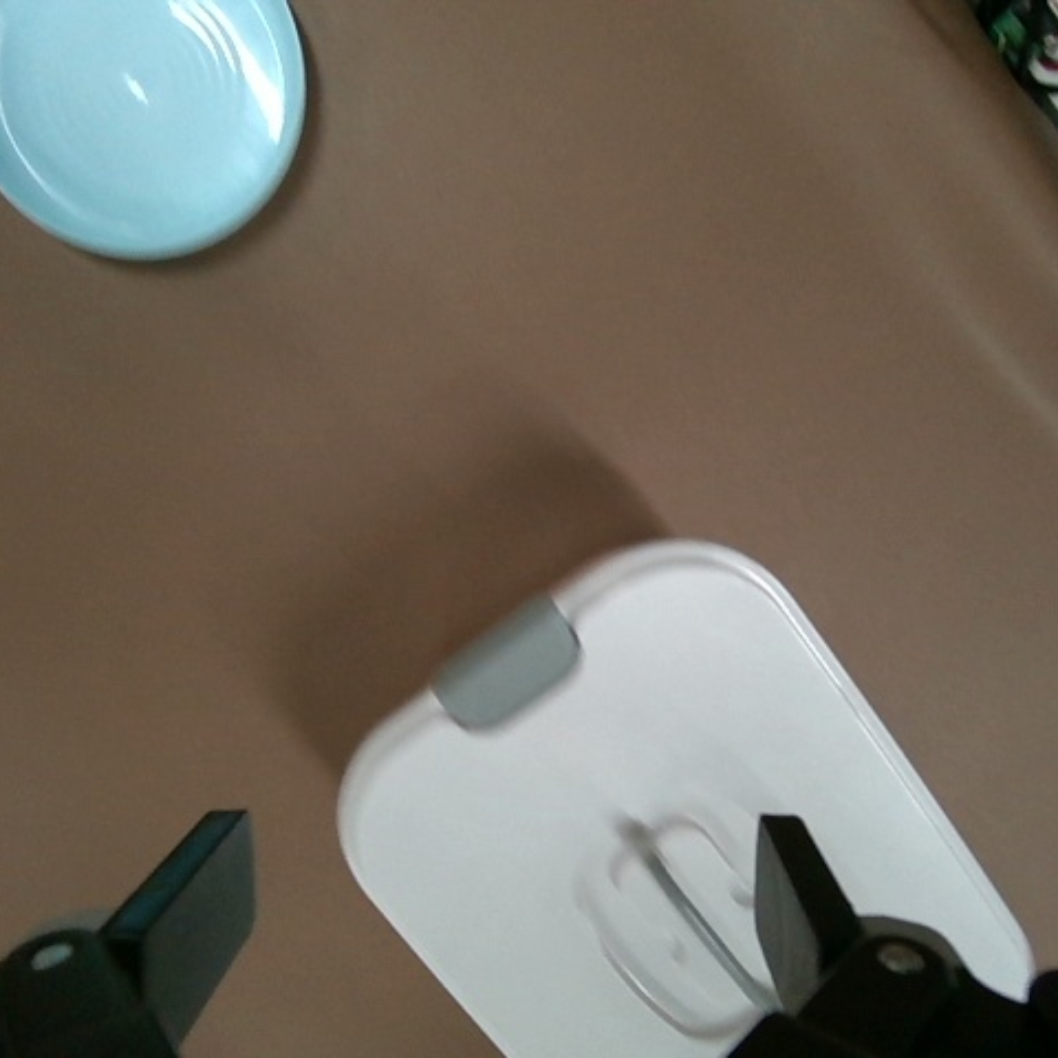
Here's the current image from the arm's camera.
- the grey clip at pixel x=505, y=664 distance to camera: 37 cm
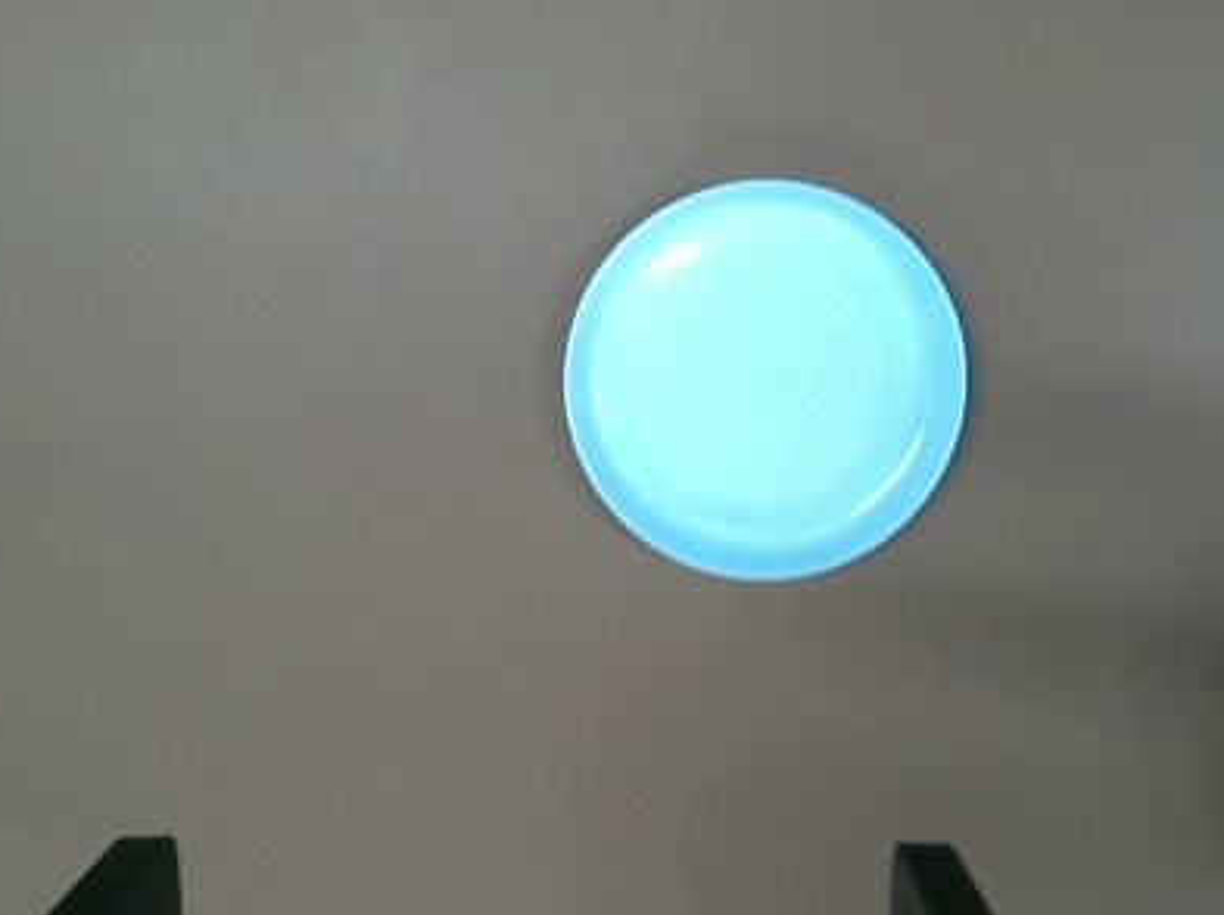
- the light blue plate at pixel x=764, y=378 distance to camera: 57 cm
